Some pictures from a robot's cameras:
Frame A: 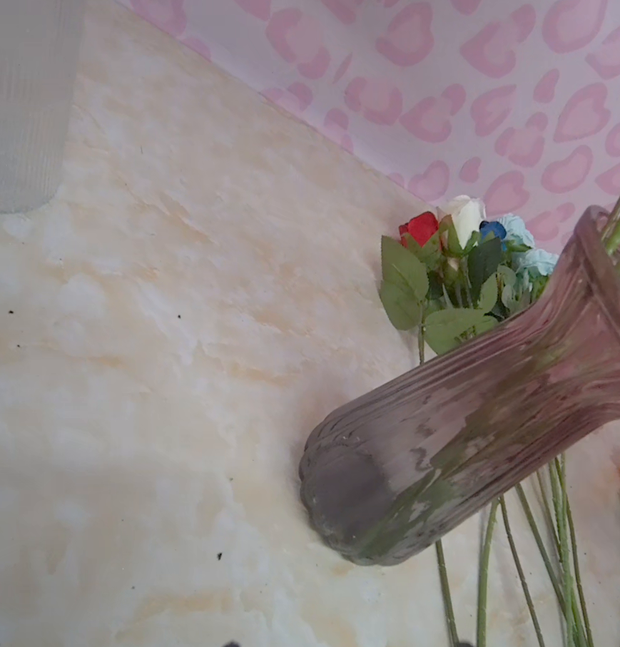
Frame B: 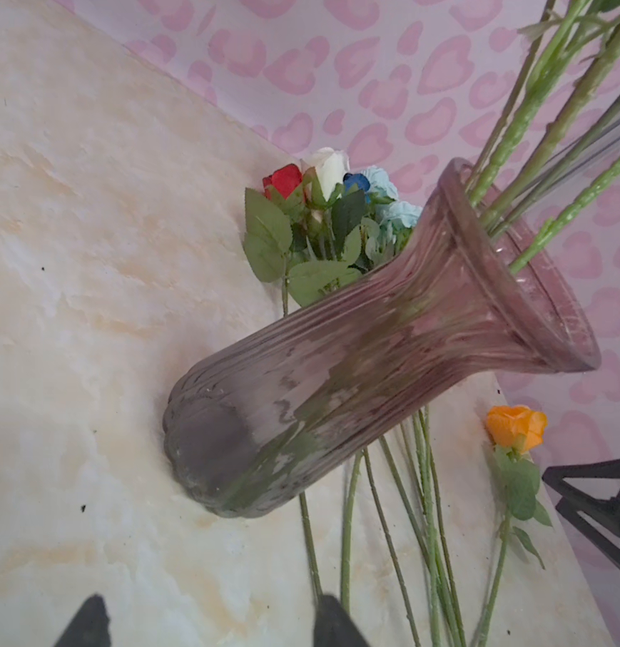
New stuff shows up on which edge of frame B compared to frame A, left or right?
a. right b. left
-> a.
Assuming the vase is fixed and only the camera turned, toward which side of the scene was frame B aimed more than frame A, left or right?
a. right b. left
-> a.
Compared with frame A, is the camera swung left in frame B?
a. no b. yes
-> a.
